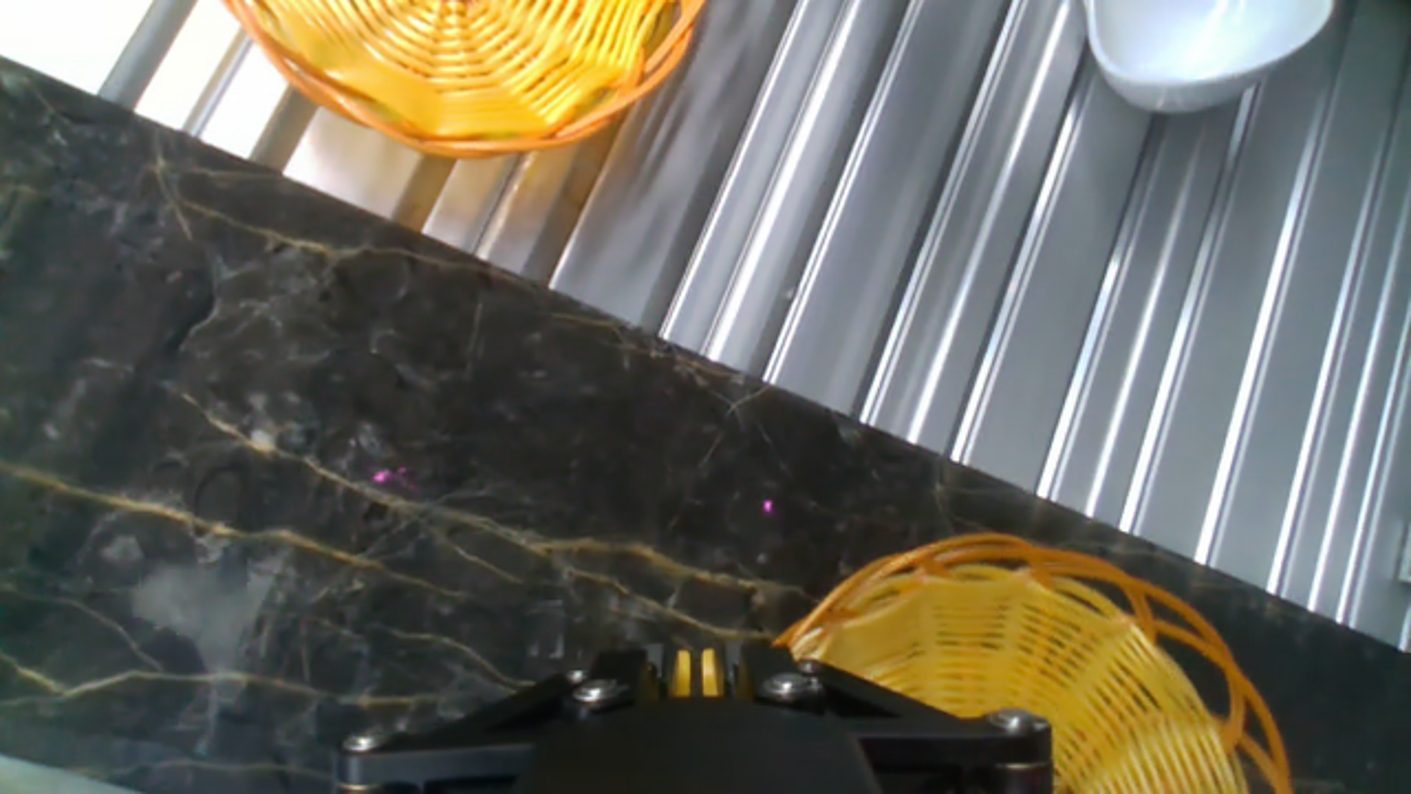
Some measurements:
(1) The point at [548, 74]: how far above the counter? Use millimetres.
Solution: Its height is 16 mm.
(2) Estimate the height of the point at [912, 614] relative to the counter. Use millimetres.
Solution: It's 25 mm up.
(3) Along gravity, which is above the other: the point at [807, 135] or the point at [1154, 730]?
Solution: The point at [1154, 730] is higher.
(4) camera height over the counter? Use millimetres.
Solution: The camera is at 297 mm.
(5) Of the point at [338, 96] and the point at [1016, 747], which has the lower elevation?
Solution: It's the point at [338, 96].
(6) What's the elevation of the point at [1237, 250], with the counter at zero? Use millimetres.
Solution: It's 0 mm up.
